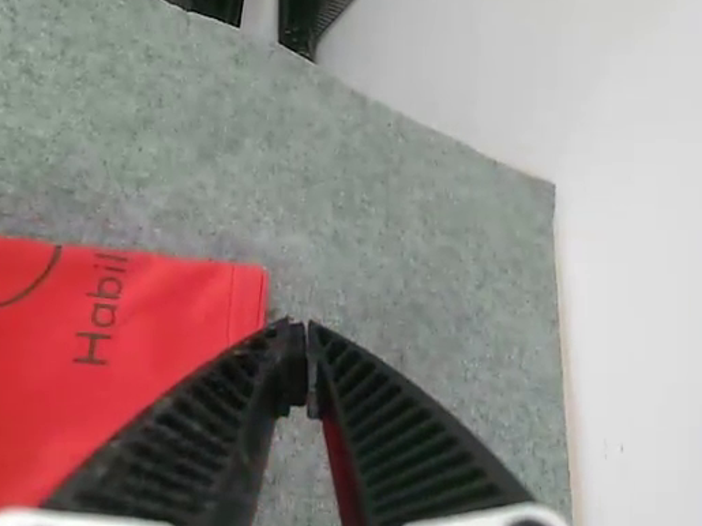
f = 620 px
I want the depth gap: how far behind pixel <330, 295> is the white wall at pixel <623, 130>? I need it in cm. 10.9
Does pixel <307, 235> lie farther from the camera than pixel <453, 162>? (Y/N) N
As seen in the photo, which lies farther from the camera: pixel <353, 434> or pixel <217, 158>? pixel <217, 158>
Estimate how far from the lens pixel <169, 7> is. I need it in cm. 42.2
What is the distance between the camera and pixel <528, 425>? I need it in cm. 47.6
